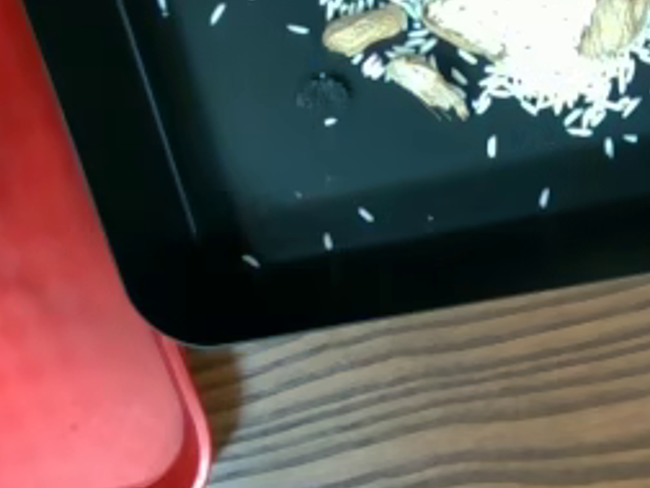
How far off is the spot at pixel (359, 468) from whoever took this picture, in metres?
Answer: 0.312 metres
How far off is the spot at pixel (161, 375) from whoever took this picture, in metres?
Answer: 0.314 metres
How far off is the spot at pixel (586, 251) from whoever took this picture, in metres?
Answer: 0.246 metres
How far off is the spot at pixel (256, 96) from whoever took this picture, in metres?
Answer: 0.269 metres
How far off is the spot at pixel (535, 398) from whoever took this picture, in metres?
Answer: 0.287 metres
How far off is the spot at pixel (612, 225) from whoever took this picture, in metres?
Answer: 0.253 metres
